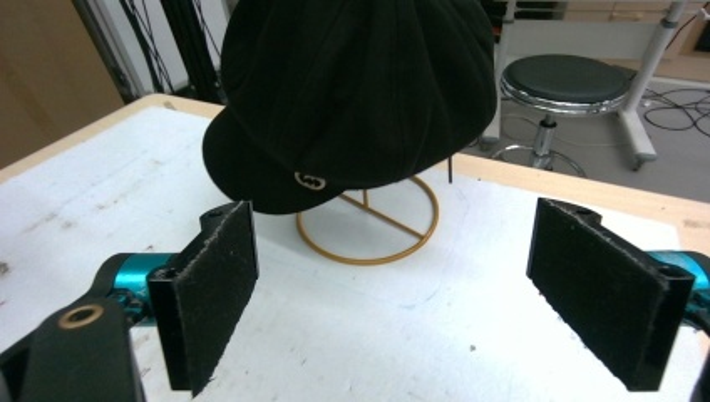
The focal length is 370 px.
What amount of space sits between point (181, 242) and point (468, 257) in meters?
0.30

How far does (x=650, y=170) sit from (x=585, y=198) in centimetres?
136.2

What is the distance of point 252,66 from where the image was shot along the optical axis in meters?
0.25

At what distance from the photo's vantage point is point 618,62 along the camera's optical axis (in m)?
1.81

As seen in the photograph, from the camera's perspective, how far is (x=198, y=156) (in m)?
0.53

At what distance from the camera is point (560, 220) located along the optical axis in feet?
0.29

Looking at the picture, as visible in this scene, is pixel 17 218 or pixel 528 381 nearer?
pixel 528 381

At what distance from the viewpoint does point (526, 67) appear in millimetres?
1045

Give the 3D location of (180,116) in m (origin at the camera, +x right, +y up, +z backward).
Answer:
(-0.303, 0.146, -0.629)

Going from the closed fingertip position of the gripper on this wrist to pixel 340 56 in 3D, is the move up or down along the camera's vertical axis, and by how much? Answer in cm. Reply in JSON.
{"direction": "up", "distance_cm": 9.6}

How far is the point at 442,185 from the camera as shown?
0.44 metres

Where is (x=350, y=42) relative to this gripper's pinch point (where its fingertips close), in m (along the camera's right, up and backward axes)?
(-0.011, 0.104, -0.112)

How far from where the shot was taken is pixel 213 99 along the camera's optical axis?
1495 millimetres

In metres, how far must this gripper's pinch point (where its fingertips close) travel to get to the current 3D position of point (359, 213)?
0.30

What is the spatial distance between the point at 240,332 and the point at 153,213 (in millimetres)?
215

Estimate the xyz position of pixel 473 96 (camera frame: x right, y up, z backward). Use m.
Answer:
(0.082, 0.072, -0.251)

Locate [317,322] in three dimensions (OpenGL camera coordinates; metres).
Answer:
(-0.032, -0.104, -0.312)

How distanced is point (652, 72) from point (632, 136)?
28.5 cm

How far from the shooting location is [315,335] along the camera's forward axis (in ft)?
0.99

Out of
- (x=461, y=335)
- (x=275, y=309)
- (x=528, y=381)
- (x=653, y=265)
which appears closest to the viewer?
(x=653, y=265)

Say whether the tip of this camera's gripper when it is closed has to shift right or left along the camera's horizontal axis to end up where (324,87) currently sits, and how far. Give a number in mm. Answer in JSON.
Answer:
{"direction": "left", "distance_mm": 28}

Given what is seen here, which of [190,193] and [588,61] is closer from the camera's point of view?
[190,193]

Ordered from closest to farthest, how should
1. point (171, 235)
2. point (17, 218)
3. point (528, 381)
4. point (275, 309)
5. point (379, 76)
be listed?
point (379, 76) → point (528, 381) → point (275, 309) → point (171, 235) → point (17, 218)

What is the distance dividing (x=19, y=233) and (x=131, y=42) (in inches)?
66.64

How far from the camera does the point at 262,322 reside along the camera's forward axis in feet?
1.03

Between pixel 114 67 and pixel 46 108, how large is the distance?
371 mm
